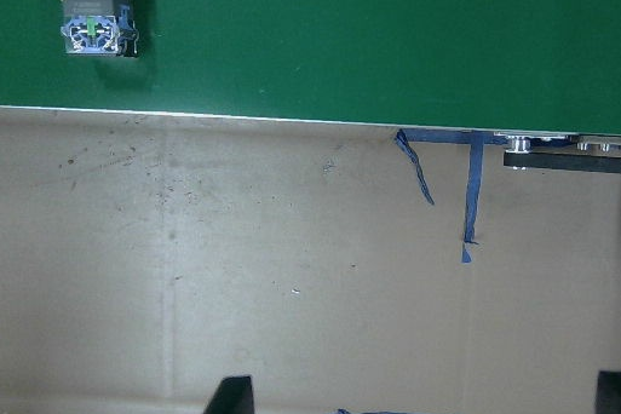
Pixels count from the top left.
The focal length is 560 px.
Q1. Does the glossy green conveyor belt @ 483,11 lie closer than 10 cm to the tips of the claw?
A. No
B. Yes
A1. A

